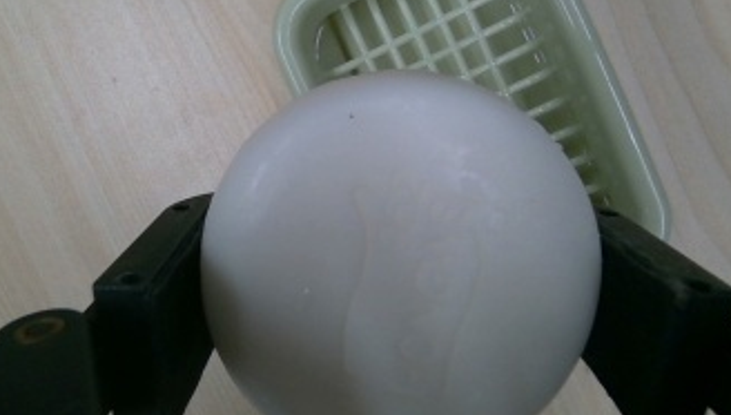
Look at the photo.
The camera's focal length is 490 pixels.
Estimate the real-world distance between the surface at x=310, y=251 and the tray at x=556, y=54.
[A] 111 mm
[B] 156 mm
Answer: [A] 111 mm
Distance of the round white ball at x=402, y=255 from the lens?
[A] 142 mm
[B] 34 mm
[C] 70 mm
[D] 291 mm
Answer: [C] 70 mm
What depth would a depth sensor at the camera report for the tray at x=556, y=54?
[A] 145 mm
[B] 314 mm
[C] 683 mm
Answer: [A] 145 mm
